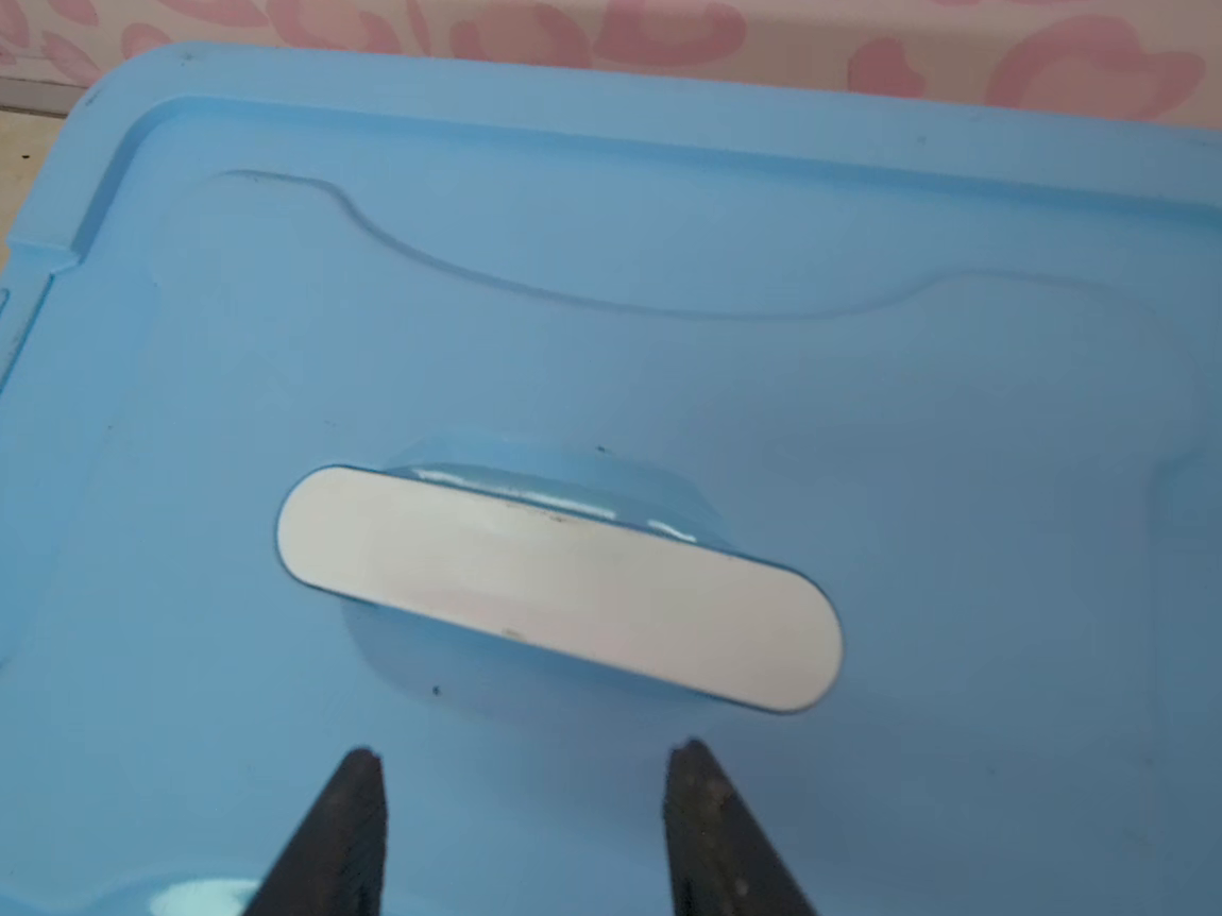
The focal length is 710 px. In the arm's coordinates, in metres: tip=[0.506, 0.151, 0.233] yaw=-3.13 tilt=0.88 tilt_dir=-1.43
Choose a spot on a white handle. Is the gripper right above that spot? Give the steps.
White handle: pixel (557, 590)
Going straight down, the gripper lands at: (549, 762)
Error right in the image: about 0.003 m
Error up in the image: about 0.028 m
Image right, in the arm's axes = (cos(yaw), sin(yaw)) = (cos(-3.13), sin(-3.13)) = (-1.000, -0.012)
Image up, in the arm's axes = (-sin(yaw), cos(yaw)) = (0.012, -1.000)
Move = error right * image right + error up * image up = 0.003 * (-1.000, -0.012) + 0.028 * (0.012, -1.000) = (-0.003, -0.028) m
Target = tip + move = (0.506, 0.151) + (-0.003, -0.028) = (0.503, 0.123) m
Length of the move = sqrt((-0.003)^2 + (-0.028)^2) = 0.028 m
Lined up (within 0.02 m)? 0.028 >= 0.02, so no
